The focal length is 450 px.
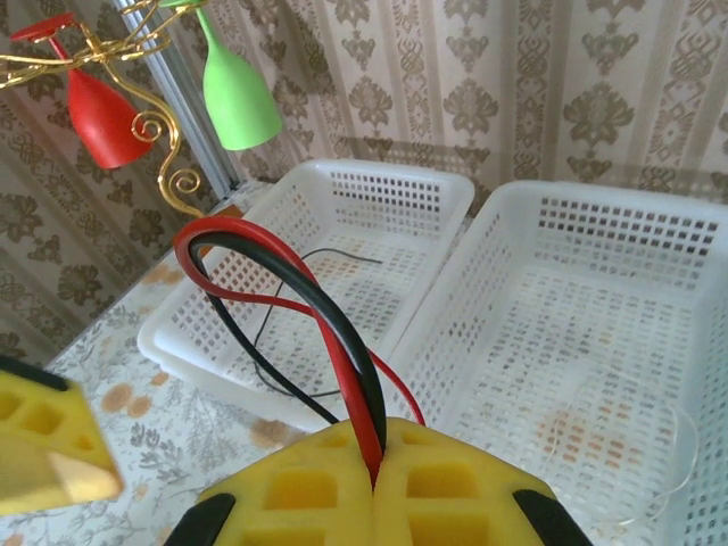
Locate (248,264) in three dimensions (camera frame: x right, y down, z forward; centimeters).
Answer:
(-15.2, -1.0, 56.7)

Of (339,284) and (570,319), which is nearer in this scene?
(570,319)

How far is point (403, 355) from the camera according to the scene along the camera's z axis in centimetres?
37.7

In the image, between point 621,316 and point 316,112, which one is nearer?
point 621,316

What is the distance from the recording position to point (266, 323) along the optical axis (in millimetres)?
567

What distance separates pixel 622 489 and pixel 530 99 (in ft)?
1.30

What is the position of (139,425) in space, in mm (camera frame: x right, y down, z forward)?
(-262, 176, 506)

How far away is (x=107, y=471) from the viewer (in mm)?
136

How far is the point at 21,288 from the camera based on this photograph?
2.045 feet

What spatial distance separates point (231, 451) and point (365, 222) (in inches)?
13.59

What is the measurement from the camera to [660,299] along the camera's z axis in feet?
1.54

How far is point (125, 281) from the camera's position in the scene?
29.85 inches

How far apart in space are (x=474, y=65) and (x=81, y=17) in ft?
1.79

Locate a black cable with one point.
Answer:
[332, 305]

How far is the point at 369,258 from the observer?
61.1cm

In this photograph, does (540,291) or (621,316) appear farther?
(540,291)

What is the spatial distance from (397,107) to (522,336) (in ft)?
1.09

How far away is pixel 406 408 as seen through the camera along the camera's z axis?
1.253ft
